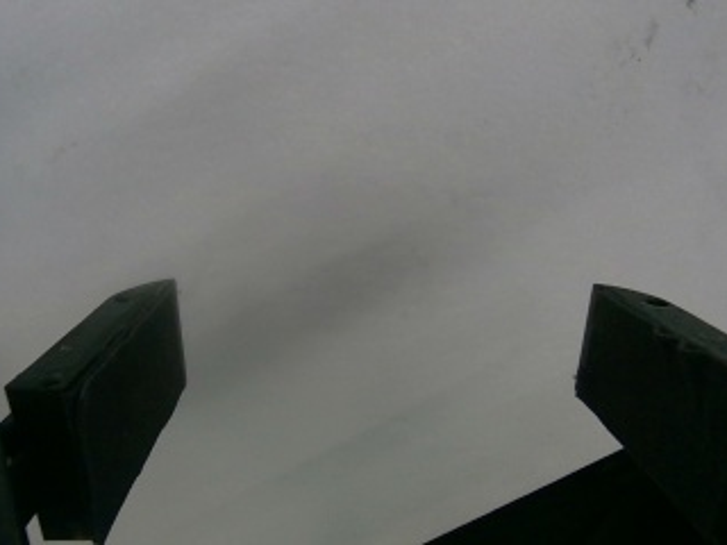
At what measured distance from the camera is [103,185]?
137 millimetres

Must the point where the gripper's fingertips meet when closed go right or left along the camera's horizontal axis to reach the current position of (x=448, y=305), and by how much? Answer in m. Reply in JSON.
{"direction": "right", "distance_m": 0.025}

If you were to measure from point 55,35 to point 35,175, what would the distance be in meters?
0.039

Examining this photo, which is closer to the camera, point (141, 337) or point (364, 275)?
point (141, 337)

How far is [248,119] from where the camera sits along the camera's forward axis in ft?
0.452

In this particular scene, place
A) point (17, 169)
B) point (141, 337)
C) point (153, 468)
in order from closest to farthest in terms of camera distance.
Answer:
point (141, 337)
point (17, 169)
point (153, 468)

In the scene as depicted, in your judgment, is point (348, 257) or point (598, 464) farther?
point (598, 464)

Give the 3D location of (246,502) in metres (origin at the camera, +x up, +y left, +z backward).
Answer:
(-0.078, 0.040, -0.164)

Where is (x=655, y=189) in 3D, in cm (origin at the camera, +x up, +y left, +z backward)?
(2.5, -8.8, -15.5)

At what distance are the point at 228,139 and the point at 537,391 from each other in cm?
12.5

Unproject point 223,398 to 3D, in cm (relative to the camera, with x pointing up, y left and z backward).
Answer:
(-4.0, 4.5, -15.5)

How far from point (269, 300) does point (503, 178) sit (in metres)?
0.079

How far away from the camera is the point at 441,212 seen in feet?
0.490

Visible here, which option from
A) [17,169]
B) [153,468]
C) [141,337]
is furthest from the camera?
[153,468]

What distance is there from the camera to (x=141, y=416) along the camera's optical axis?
79 mm

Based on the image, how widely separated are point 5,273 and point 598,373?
15.8 centimetres

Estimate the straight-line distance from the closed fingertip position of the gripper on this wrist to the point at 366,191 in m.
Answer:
0.045

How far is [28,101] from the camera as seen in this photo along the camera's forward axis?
0.130m

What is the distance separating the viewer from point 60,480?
61 millimetres

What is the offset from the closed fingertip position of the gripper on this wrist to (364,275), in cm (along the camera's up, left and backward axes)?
(0.6, 0.2, -3.7)

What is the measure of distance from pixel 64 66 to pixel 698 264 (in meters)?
0.197

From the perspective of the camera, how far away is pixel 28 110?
0.131m

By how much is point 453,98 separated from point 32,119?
119 millimetres

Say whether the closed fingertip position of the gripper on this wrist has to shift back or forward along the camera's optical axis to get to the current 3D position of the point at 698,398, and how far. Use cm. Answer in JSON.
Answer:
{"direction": "back", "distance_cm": 4.4}

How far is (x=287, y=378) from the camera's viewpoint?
15.6cm

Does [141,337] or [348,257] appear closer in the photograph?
[141,337]

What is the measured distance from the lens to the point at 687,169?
0.154 metres
